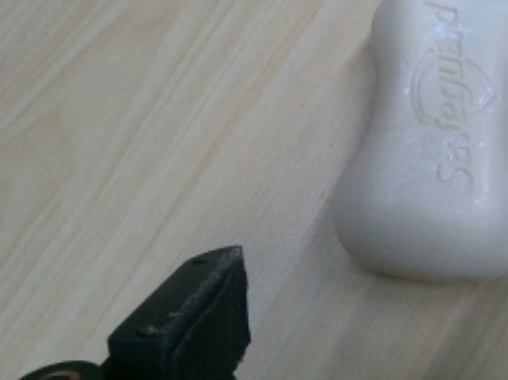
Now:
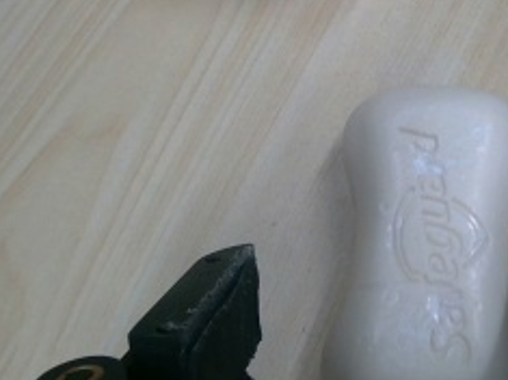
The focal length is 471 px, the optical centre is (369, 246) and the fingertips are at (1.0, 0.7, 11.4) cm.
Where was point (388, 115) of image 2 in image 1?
out of view
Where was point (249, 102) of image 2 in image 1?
[290, 2]
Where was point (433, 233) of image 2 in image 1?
[447, 87]
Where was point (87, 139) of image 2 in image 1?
[141, 26]
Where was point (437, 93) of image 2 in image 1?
out of view
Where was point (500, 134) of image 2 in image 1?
out of view
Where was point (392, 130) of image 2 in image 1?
[417, 3]
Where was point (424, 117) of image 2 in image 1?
out of view
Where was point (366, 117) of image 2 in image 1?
out of view
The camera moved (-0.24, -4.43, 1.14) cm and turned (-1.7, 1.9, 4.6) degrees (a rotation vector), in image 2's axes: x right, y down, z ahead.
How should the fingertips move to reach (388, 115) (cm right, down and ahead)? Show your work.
Same point in image 1: out of view, so can't triangulate
Depth by eye ≈ 12.2 cm
Right of the camera = (x - centre x) × depth / focal length = (388 - 369) × 12.2 / 471 = 0.5 cm
Down from the camera = (y - centre y) × depth / focal length = (115 - 246) × 12.2 / 471 = -3.4 cm
Offset = (right, down, depth) - fingertips = (0.5, -3.4, 12.2) - (1.0, 0.7, 11.4) = (-0.5, -4.1, 0.8) cm
Between the fingers? no
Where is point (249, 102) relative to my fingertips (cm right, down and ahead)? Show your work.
Same point in image 1: (290, 2)
Lens distortion: small
Without the rotation = (290, 2) rotated by (1.7, -1.9, -4.6) degrees = (252, -10)
Disparity in y = -10 - 102 = -112 px
Pixels from centre = -10 - 246 = -256 px
Depth = (focal length × move down - pixels from centre × move ahead) / disparity = (471 × (-4.43) - (-256) × 1.14) / (-112) = (-2086.53 - (-291.84)) / (-112) = -1794.69 / (-112) = 16.0 cm
Right of the camera = (x - centre x) × depth / focal length = (249 - 369) × 16.0 / 471 = -4.1 cm
Down from the camera = (y - centre y) × depth / focal length = (102 - 246) × 16.0 / 471 = -4.9 cm
Offset = (right, down, depth) - fingertips = (-4.1, -4.9, 16.0) - (1.0, 0.7, 11.4) = (-5.1, -5.6, 4.6) cm
Between the fingers? no
